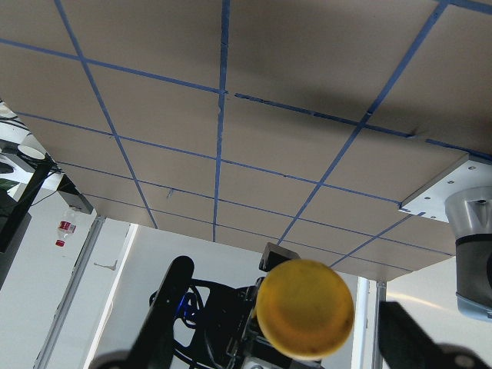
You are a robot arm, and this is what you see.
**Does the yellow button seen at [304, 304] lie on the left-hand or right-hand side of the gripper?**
Right

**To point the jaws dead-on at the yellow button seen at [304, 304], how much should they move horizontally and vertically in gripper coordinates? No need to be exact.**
1 inch right / 1 inch down

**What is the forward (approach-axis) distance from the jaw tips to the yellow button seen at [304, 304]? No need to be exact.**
3 inches

